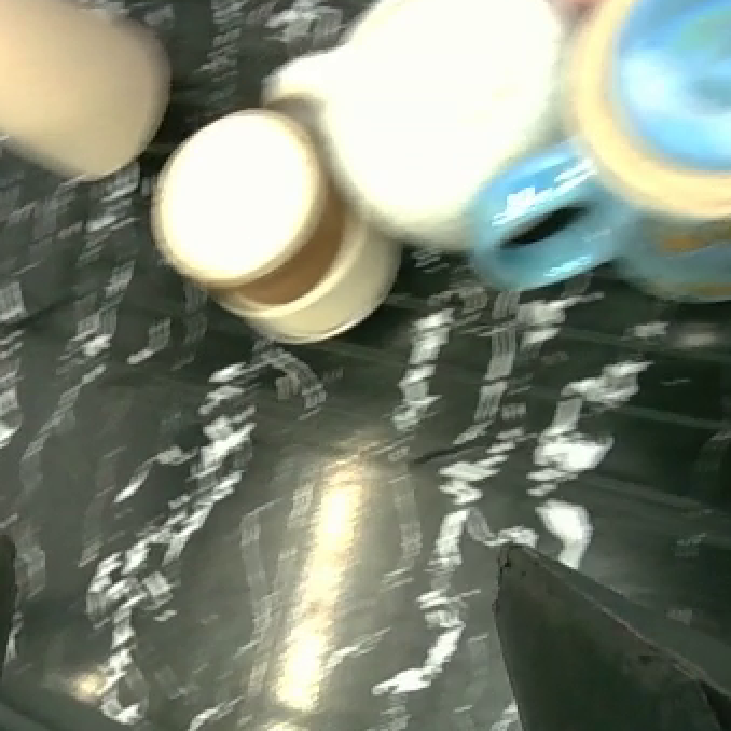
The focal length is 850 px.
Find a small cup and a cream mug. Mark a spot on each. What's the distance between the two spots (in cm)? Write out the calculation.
Small cup: pixel (257, 225), depth: about 31.4 cm
Cream mug: pixel (434, 91), depth: about 28.5 cm
Offset across the image: about 7.1 cm
Depth offset = 31.4 - 28.5 = 2.9 cm
Total distance = sqrt(offset across the image^2 + depth offset^2) = sqrt(7.1^2 + 2.9^2) = 7.7 cm
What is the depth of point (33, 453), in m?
0.50
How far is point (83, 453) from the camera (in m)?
0.48
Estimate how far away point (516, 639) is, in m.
0.14
